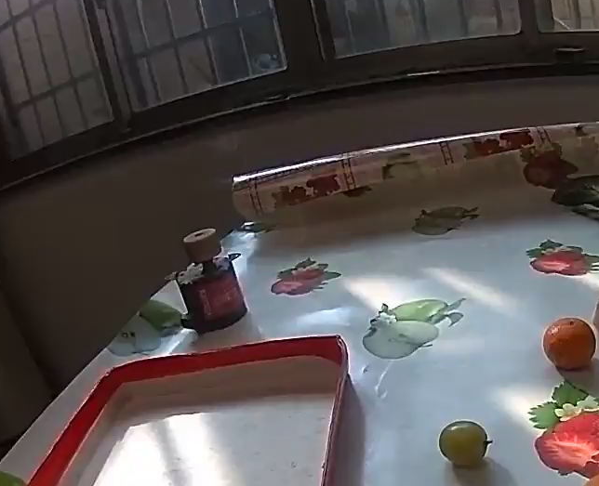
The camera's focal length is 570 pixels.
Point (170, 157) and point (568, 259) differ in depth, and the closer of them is point (568, 259).
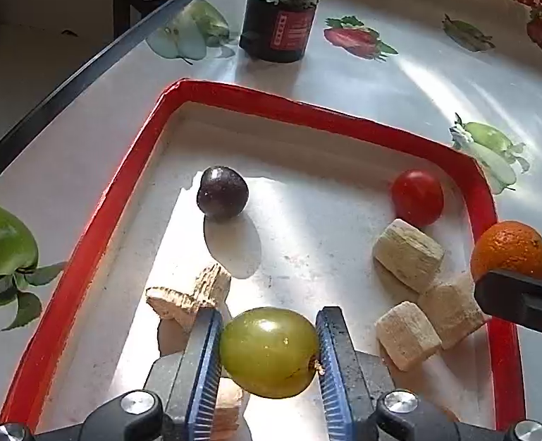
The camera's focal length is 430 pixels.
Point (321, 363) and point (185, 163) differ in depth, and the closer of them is point (321, 363).
